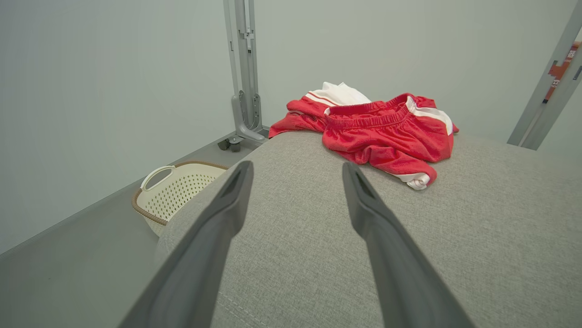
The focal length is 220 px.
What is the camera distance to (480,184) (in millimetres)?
292

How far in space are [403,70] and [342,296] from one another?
739mm

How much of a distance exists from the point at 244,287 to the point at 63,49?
2.223 ft

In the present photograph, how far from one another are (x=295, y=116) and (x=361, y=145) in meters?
0.176

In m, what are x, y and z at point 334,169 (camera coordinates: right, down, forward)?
(0.065, 0.019, 0.331)

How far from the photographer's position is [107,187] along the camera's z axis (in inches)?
25.92

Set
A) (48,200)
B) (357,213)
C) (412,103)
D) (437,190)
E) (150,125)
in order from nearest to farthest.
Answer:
(357,213)
(437,190)
(412,103)
(48,200)
(150,125)

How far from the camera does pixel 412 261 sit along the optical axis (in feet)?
0.197

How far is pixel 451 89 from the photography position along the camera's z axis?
2.215ft

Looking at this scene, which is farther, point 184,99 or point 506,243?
point 184,99

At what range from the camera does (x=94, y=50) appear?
54.1 cm

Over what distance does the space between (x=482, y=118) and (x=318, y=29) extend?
614 millimetres

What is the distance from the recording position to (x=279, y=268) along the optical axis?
0.716ft

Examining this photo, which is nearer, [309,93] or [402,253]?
[402,253]

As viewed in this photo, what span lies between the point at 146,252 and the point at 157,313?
25.01 inches

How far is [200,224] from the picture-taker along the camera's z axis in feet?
0.230

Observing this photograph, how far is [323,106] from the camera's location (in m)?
0.446

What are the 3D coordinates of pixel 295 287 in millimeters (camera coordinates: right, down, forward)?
(5, 122, 205)

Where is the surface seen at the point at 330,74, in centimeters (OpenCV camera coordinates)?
(15.3, -31.5, 85.2)

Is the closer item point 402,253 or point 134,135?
point 402,253

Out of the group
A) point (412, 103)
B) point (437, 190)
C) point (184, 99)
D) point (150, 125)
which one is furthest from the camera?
point (184, 99)

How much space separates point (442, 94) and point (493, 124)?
0.173 meters

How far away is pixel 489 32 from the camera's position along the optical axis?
22.54 inches
